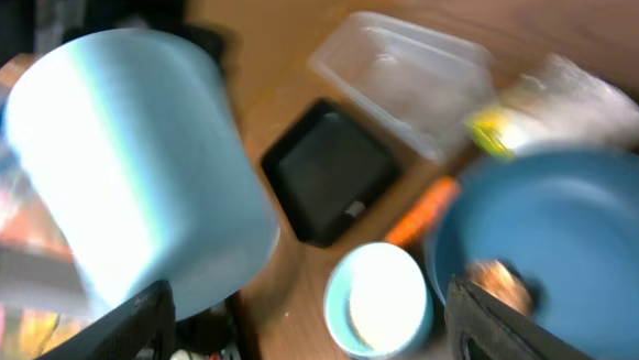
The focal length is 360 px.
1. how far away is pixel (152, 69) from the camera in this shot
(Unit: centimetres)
Close to 11.9 centimetres.
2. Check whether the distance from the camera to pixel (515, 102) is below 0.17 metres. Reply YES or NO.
NO
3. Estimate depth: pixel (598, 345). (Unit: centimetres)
It's 28.9 centimetres away.
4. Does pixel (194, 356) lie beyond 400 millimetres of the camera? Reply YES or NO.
YES
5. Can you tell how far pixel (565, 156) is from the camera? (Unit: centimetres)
Estimated at 34.0 centimetres.
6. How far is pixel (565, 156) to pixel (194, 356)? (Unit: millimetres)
roughly 521 millimetres
